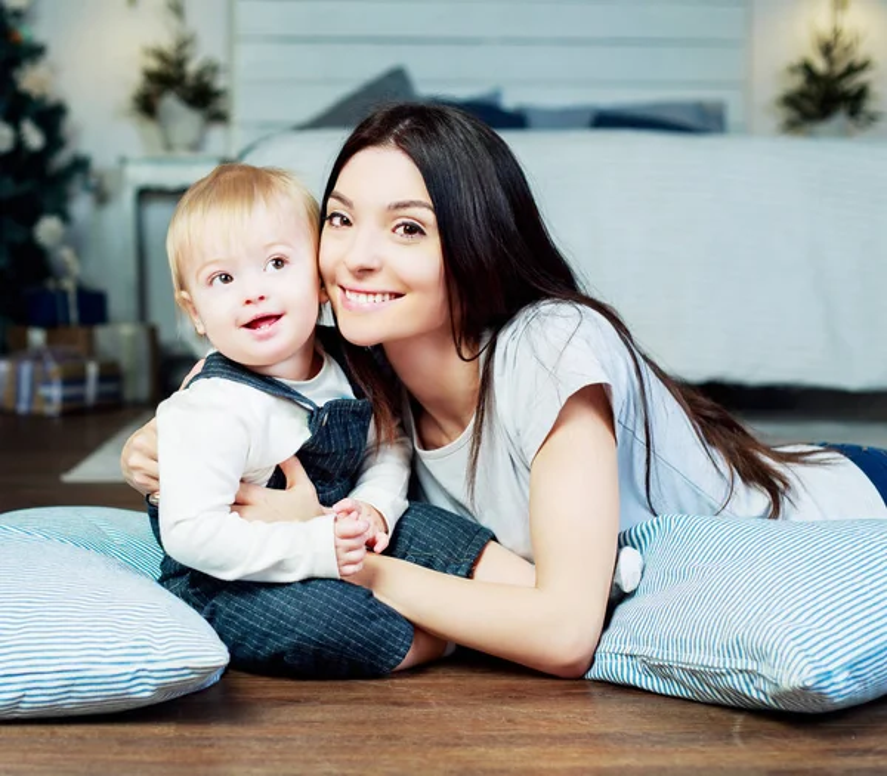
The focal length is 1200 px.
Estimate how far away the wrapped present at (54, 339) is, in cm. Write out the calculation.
Edge pixels: (6, 339), (94, 341)
True size ~ 33.9 cm
Size in pixels = sqrt((94 - 6)**2 + (341 - 339)**2) = 88 px
Depth = focal length * true size / size in pixels = 1200 * 33.9 / 88 = 462.3 cm
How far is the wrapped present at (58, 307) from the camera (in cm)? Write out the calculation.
Edge pixels: (23, 307), (107, 305)
True size ~ 33.3 cm
Size in pixels = sqrt((107 - 23)**2 + (307 - 305)**2) = 84 px
Depth = focal length * true size / size in pixels = 1200 * 33.3 / 84 = 475.7 cm
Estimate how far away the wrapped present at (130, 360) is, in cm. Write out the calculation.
Edge pixels: (128, 322), (128, 403)
True size ~ 31.8 cm
Size in pixels = 403 - 322 = 81 px
Depth = focal length * true size / size in pixels = 1200 * 31.8 / 81 = 471.1 cm
